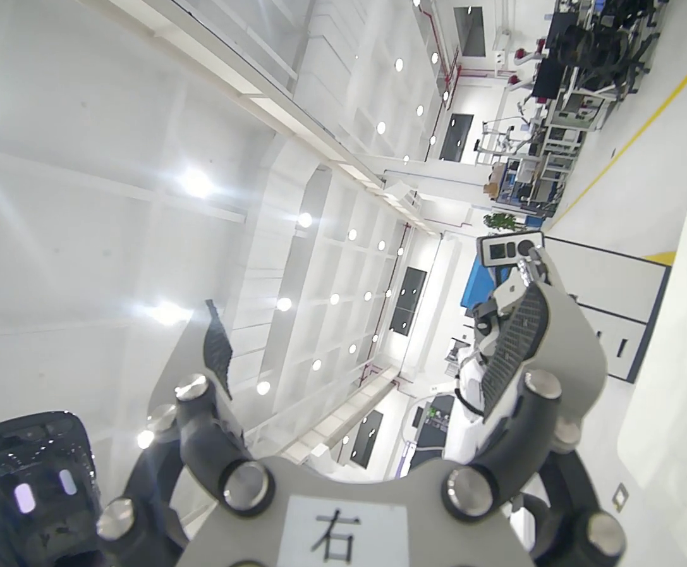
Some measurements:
Prompt: What's the range from the camera to the spot at pixel <148, 200>, in m? Roughly is fine. Tell me briefly.
Response: It's about 3.6 metres away.

Prompt: Distance of the spot at pixel <34, 368> from the lens, in m? Roughly is fine. Tell me briefly.
Response: The spot at pixel <34, 368> sits about 3.1 metres away.

Prompt: Is it the spot at pixel <119, 311> or the spot at pixel <637, 157> that's closer to the camera? Tell me briefly.
Response: The spot at pixel <637, 157>.

Prompt: Say the depth of the spot at pixel <291, 84>. Report lengths in m. Roughly is fine. Tell me briefly.
Response: I'd say 4.6 metres.

Prompt: For the log: distance between the spot at pixel <34, 368> and the spot at pixel <291, 84>, in m? Roughly is fine. Tell me briefly.
Response: Somewhere around 5.1 metres.

